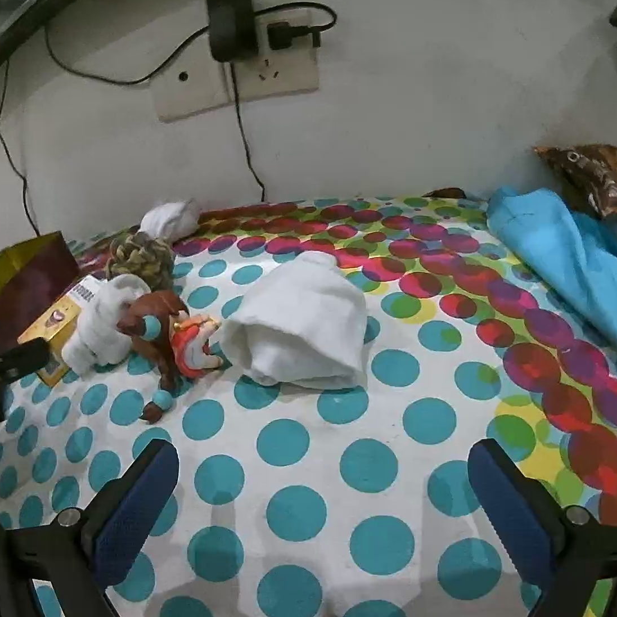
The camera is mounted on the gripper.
The Euclidean distance from the white towel at (297,327) to the box at (57,321) measures 19.3cm.
To fit around the white towel at (297,327), the fingers should spread 6.4cm.
Between the blue cloth at (566,248) and the white towel at (297,327), the one lying at greater depth is the blue cloth.
